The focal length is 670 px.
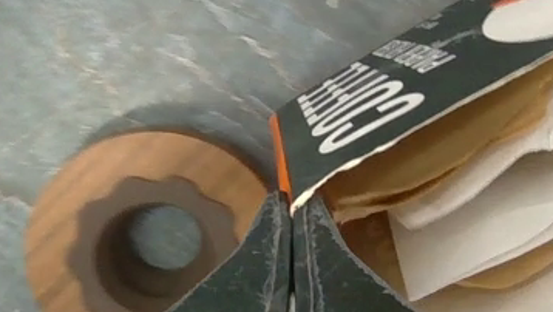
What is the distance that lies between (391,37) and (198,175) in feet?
0.312

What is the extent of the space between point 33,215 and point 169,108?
0.215 feet

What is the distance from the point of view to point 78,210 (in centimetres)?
25.3

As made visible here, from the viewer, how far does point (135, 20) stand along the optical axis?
0.859 ft

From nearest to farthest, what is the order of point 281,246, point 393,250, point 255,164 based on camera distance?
1. point 281,246
2. point 393,250
3. point 255,164

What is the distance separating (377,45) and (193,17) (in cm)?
7.4

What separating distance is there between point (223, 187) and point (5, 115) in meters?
0.094

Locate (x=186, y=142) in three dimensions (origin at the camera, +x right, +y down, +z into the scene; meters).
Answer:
(-0.033, -0.005, 0.248)

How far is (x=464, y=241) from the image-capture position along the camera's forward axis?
0.638ft

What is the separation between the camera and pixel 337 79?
0.800 ft

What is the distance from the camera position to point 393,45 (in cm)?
24.2

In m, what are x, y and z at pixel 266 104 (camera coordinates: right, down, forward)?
(-0.004, -0.021, 0.273)

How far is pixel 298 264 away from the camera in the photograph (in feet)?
0.342

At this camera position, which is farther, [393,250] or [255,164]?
[255,164]

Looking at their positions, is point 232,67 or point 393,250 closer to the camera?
point 393,250

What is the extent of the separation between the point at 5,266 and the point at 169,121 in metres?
0.093

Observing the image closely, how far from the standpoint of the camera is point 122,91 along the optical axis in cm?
26.9

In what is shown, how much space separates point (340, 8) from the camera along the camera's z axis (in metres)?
0.264

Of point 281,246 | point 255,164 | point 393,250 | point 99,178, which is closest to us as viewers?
point 281,246

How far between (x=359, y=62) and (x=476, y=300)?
0.311ft

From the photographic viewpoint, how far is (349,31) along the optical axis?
26.7 cm

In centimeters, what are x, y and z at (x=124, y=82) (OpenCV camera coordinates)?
(-6.0, -3.0, 26.8)
